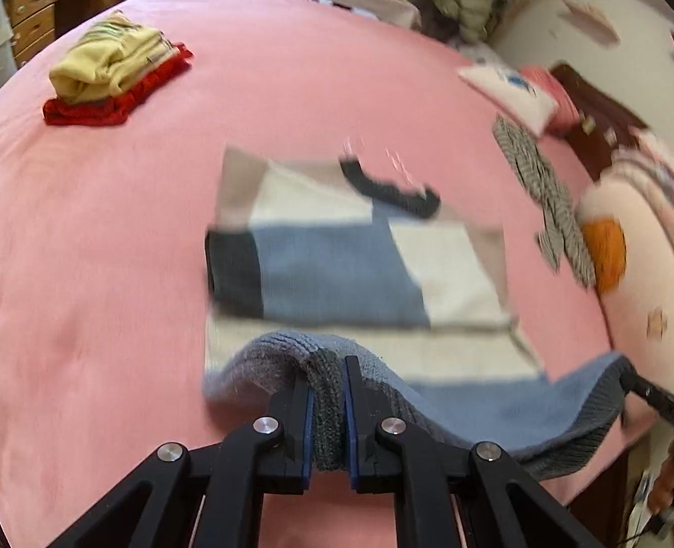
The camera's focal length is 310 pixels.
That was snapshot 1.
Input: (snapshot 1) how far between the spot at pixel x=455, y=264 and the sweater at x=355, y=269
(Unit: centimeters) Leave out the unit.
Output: 15.1
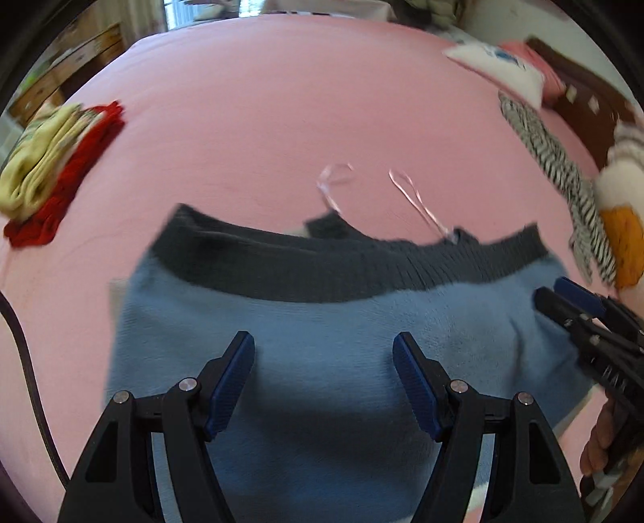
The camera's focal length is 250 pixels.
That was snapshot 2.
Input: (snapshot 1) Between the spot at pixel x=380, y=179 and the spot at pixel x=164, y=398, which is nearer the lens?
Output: spot at pixel x=164, y=398
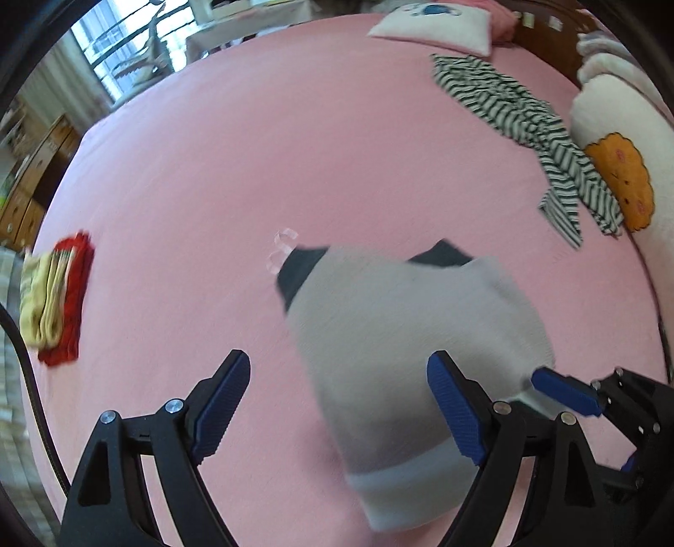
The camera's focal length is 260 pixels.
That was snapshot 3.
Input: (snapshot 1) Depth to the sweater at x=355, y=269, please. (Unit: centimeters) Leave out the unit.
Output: 30.7
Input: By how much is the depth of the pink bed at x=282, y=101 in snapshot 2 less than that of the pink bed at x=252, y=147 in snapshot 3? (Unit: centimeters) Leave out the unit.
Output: 12.6
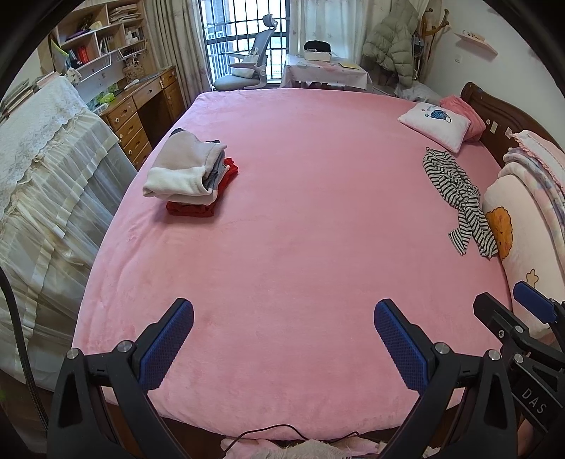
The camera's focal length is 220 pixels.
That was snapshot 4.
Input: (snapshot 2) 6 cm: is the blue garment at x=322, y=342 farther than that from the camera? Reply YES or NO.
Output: YES
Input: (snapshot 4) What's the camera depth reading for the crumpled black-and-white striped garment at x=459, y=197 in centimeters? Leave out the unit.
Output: 66.5
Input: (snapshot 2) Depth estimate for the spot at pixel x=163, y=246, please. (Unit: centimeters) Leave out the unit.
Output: 14.3
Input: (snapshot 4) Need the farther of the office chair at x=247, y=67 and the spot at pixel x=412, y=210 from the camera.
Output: office chair at x=247, y=67
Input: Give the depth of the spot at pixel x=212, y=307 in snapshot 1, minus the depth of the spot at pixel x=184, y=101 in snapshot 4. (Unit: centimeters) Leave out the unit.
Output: -162.1
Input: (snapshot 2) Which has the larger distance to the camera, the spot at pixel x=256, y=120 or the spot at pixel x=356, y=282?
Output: spot at pixel x=256, y=120
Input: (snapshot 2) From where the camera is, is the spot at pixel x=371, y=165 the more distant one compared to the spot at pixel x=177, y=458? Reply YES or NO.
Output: YES
